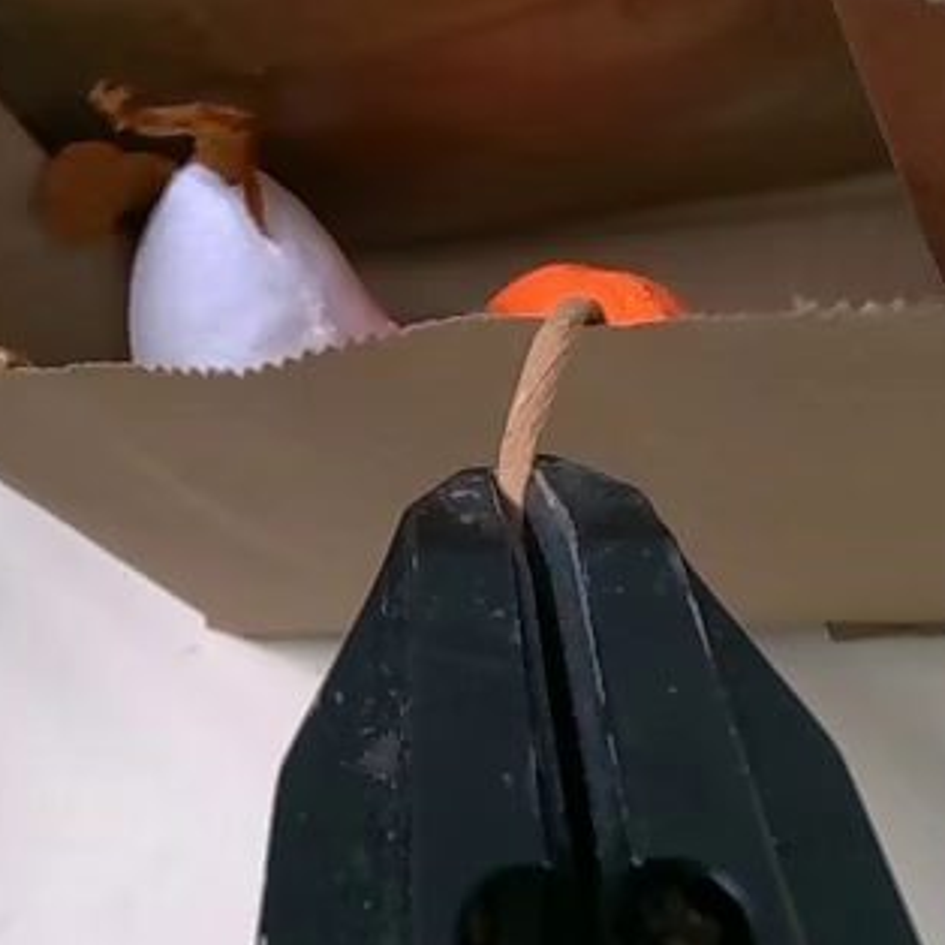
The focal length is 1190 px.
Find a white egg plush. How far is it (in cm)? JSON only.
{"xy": [227, 290], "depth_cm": 25.3}
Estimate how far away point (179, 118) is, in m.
0.269
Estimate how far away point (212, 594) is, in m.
0.254
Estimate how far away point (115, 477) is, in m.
0.198
